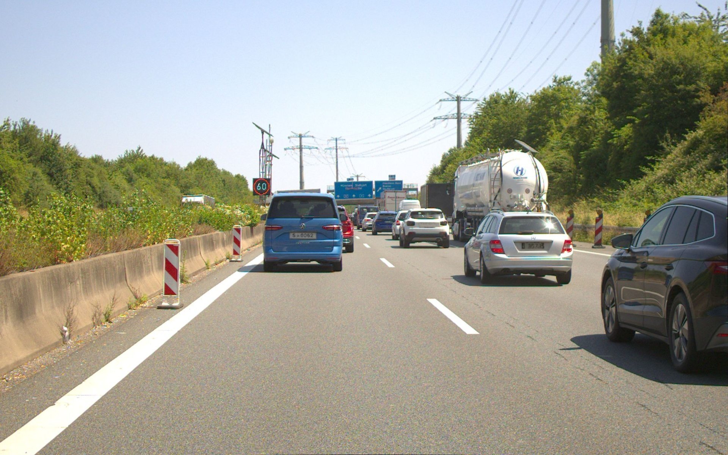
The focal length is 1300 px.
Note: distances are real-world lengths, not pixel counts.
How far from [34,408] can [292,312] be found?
9.05 meters

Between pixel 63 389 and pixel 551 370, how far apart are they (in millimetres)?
4405

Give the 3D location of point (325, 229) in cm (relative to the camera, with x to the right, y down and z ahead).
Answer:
(-83, 14, 3015)

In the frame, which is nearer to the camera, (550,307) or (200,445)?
(200,445)

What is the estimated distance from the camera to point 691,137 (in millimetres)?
72291

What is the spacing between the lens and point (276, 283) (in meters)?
25.6

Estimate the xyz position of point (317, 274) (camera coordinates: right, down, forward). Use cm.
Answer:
(-96, 113, 2858)

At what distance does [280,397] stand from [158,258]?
12.2 m

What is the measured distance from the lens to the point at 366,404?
1001 centimetres

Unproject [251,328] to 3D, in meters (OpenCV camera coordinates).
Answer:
(-1.36, 1.30, 16.09)

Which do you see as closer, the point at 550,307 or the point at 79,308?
the point at 79,308

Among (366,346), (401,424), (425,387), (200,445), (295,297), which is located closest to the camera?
(200,445)

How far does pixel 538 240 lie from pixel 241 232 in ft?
62.0

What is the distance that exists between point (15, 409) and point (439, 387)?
3.50m

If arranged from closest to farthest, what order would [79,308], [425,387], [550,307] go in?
[425,387] < [79,308] < [550,307]

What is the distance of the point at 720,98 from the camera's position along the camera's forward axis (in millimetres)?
63591

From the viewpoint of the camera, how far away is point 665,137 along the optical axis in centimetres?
7545

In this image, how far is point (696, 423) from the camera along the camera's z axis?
923 cm

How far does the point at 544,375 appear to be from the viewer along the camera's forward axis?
11.7 meters

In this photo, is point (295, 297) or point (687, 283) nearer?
point (687, 283)

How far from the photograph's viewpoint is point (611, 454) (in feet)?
26.1

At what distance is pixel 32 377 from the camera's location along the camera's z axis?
11.4 metres

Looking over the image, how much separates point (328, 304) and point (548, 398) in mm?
10205
